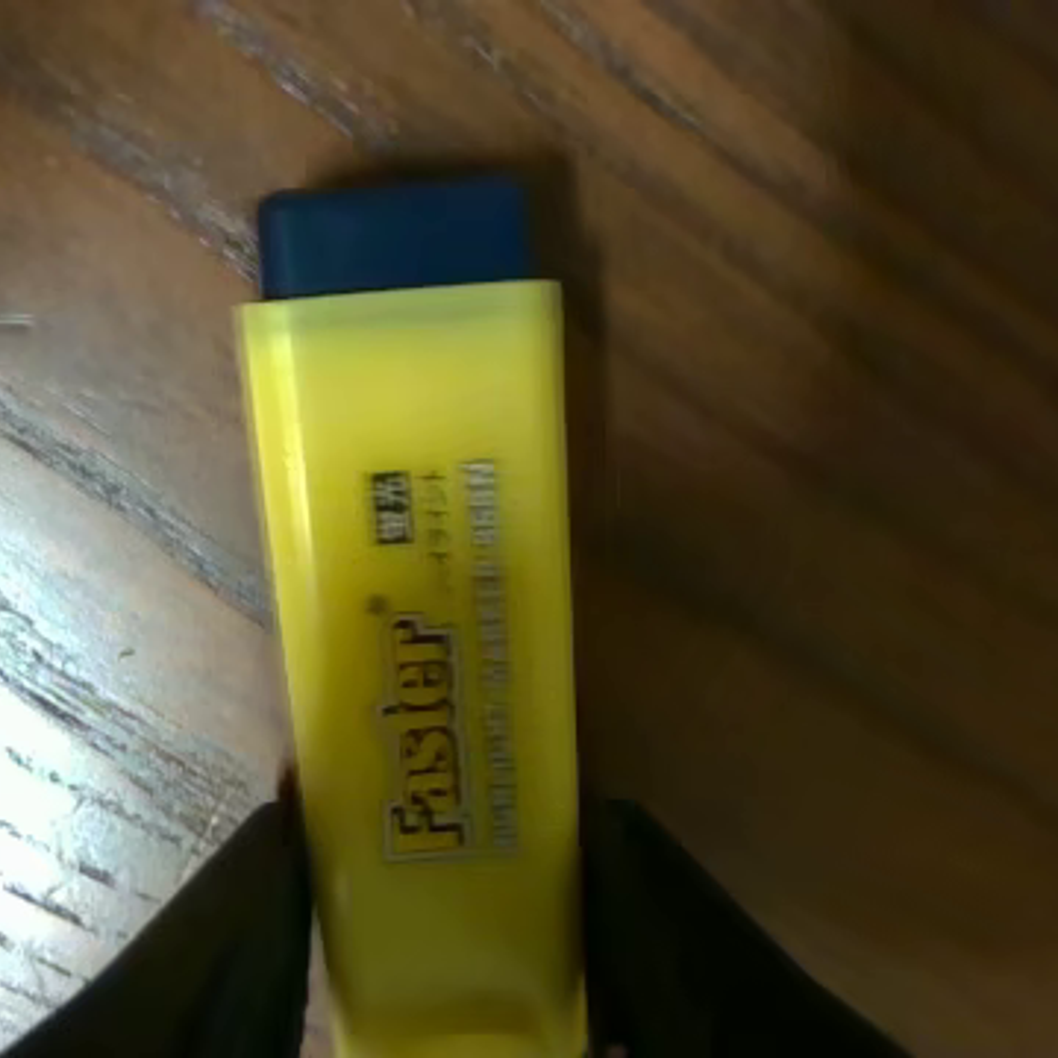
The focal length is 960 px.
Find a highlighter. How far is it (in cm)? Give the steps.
Location: (398, 336)
Edge pixels: (277, 626), (568, 615)
Span in pixels = sqrt((568 - 277)**2 + (626 - 615)**2) = 291 px
Physical span ~ 2.4 cm
Distance from the camera = focal length * physical span / span in pixels = 960 * 2.4 / 291 = 7.9 cm
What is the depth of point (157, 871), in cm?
9.7
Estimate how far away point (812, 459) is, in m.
0.091
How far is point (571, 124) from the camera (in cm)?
8.3
